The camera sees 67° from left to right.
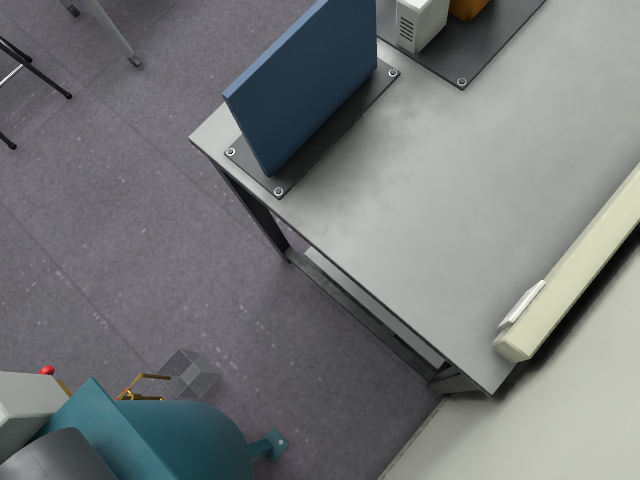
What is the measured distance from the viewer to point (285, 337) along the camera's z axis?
1.722 meters

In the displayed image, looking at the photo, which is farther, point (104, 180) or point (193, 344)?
point (104, 180)

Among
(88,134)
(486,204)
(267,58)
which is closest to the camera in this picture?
(267,58)

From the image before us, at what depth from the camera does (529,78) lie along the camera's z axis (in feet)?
3.066

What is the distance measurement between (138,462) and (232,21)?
6.542 feet

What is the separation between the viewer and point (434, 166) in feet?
2.960

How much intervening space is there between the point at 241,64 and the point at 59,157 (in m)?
0.891

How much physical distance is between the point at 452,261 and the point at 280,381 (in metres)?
1.020

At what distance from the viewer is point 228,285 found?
71.31 inches

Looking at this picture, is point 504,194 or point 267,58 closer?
point 267,58

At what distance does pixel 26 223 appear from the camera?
6.601ft

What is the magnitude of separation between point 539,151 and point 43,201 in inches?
76.71

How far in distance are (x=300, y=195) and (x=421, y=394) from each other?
0.984 meters

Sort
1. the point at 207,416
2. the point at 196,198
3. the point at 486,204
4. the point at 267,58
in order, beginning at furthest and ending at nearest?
the point at 196,198
the point at 207,416
the point at 486,204
the point at 267,58

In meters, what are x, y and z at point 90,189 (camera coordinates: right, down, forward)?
(-0.965, -0.212, 2.024)

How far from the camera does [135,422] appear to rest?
2.872ft

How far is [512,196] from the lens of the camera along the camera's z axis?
0.865 metres

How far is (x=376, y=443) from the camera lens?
157.4 cm

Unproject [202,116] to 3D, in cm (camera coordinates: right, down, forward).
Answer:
(-50.4, -53.0, 206.6)

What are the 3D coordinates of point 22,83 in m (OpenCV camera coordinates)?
(-1.394, -0.733, 2.256)

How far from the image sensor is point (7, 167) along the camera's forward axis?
2.115 m

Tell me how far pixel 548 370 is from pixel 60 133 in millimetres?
2177

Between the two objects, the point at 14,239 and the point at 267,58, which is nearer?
the point at 267,58
